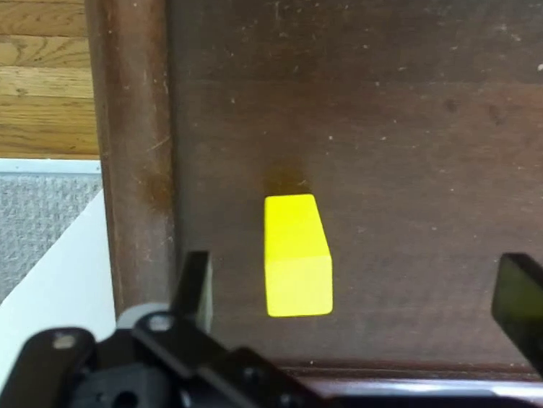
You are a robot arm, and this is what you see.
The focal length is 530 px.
Which is closest to the camera between the point at [196, 248] and the point at [19, 364]? Answer in a sentence.
Answer: In this photo, of the point at [196, 248] and the point at [19, 364], the one closer to the camera is the point at [19, 364].
Which is closest to the camera between the point at [50, 304] and the point at [339, 304]? Answer in a sentence.
Answer: In this photo, of the point at [50, 304] and the point at [339, 304], the one closer to the camera is the point at [339, 304].
Which is closest to the camera between the point at [380, 72] and the point at [67, 392]? Answer in a sentence.
Answer: In this photo, of the point at [380, 72] and the point at [67, 392], the one closer to the camera is the point at [67, 392].
Is the point at [203, 138] nearer than 200 millimetres to the camera or not?
Answer: no
Work out how far the point at [196, 248] is from the point at [50, 304]. (in millimeters) Answer in a sentence.
Answer: The point at [196, 248] and the point at [50, 304] are 285 millimetres apart.
How far is the point at [339, 304] away from the point at [380, 72], in millimeters? Answer in a sentence.
Answer: The distance of the point at [339, 304] from the point at [380, 72] is about 137 millimetres.
